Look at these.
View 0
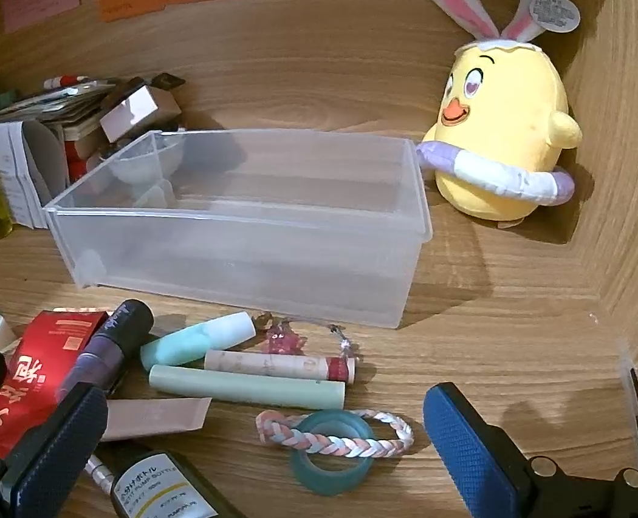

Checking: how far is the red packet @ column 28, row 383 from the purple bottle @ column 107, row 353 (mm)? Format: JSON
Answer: {"estimate_mm": 54}
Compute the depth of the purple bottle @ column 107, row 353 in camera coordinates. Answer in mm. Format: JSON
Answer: {"estimate_mm": 173}
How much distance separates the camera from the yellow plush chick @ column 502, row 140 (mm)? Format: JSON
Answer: {"estimate_mm": 269}
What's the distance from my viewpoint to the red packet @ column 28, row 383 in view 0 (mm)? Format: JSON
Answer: {"estimate_mm": 153}
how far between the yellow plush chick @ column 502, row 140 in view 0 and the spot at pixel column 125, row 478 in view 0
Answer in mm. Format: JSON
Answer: {"estimate_mm": 328}
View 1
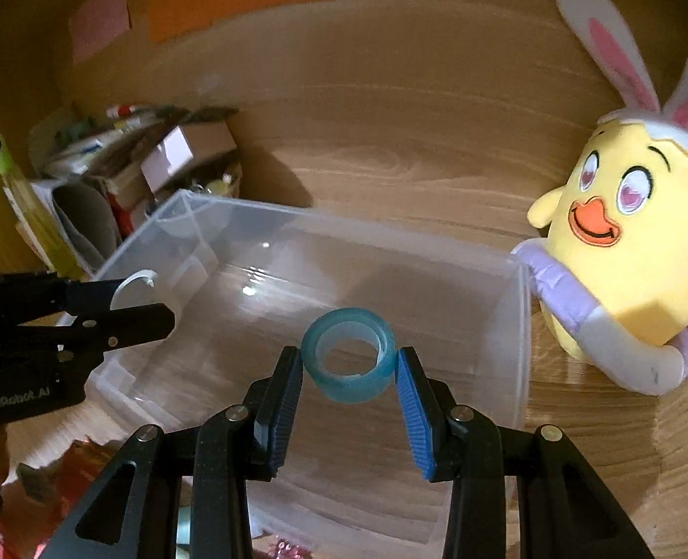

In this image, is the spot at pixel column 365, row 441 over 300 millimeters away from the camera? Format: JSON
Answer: {"estimate": false}
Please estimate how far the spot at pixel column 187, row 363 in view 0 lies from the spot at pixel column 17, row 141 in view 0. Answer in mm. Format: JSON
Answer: {"estimate_mm": 298}
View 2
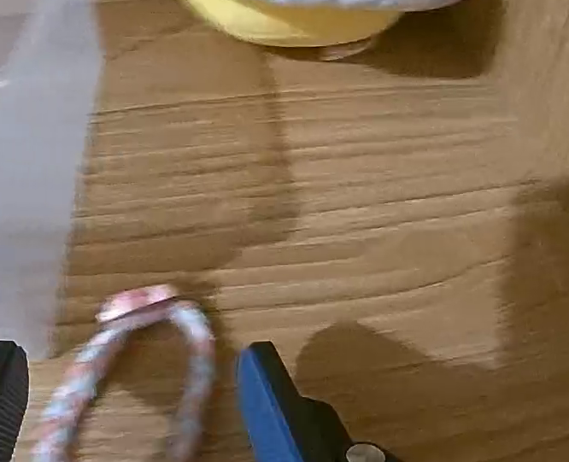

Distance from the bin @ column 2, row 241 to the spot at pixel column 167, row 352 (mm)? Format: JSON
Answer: {"estimate_mm": 61}
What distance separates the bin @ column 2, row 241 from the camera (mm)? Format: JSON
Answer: {"estimate_mm": 105}
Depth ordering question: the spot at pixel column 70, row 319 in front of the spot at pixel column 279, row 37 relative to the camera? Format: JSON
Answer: {"estimate": true}
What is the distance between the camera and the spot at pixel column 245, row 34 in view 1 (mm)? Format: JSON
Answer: {"estimate_mm": 193}
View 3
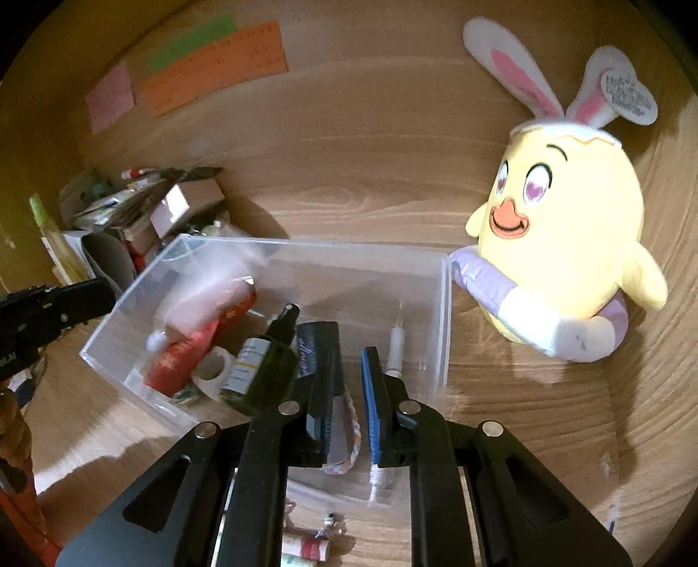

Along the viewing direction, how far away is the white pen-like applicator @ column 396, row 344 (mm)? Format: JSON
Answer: {"estimate_mm": 205}
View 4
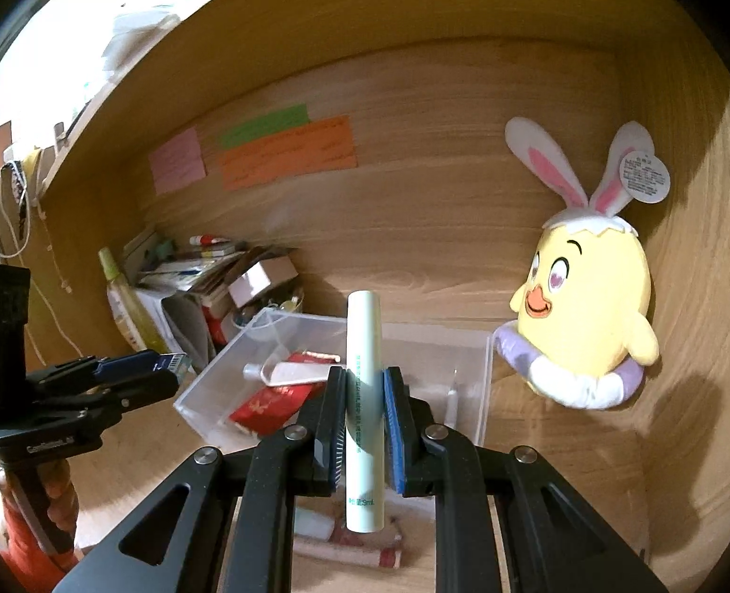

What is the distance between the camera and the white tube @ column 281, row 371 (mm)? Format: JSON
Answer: {"estimate_mm": 291}
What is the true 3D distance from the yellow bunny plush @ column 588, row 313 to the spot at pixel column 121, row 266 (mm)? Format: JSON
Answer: {"estimate_mm": 609}
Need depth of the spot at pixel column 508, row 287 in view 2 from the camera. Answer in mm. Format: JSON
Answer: {"estimate_mm": 171}
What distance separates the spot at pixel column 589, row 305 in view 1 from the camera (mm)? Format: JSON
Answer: {"estimate_mm": 117}
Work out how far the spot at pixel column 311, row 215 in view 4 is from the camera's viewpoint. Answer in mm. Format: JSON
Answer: {"estimate_mm": 365}
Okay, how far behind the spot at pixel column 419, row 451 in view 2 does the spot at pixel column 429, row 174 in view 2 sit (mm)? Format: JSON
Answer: {"estimate_mm": 62}
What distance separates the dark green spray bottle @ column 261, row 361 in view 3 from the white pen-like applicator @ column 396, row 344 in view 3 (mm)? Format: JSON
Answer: {"estimate_mm": 103}
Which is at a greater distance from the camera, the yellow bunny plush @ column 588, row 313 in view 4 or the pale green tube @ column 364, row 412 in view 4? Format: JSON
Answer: {"estimate": "yellow bunny plush"}
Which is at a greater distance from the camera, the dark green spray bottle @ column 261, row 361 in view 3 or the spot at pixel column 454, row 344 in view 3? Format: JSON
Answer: {"estimate": "spot at pixel column 454, row 344 in view 3"}
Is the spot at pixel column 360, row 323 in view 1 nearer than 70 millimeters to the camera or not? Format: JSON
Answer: {"estimate": false}
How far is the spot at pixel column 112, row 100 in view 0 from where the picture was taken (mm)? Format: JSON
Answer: {"estimate_mm": 334}
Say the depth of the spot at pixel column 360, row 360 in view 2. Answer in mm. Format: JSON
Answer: {"estimate_mm": 151}
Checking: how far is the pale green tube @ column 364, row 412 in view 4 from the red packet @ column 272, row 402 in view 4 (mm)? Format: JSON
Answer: {"estimate_mm": 188}
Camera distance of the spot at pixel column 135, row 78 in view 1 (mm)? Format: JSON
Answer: {"estimate_mm": 234}
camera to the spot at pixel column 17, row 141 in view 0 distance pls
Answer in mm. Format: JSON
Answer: {"estimate_mm": 274}
